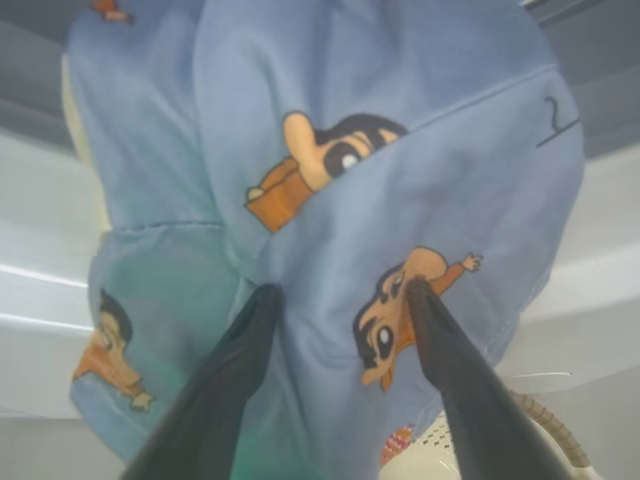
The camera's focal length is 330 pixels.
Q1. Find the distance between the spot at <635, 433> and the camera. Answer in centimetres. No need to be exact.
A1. 32 cm

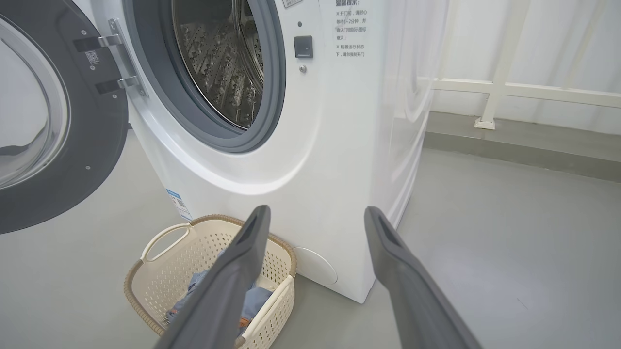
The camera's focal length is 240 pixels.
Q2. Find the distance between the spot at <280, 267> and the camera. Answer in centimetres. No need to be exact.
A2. 51 cm

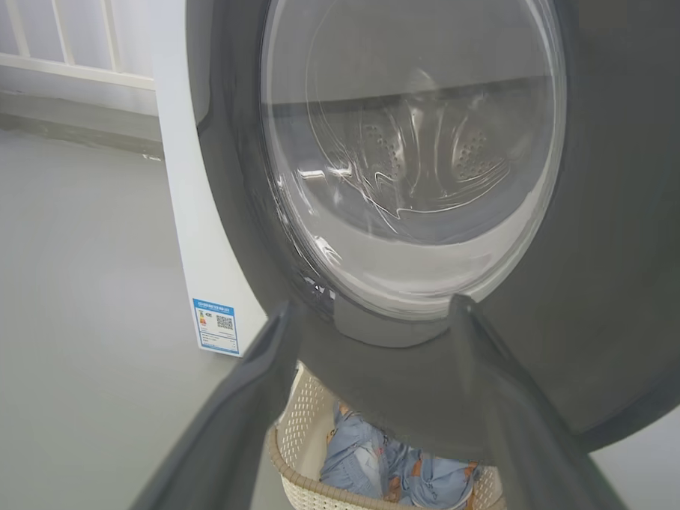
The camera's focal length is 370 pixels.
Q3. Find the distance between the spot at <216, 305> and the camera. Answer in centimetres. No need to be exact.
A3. 60 cm

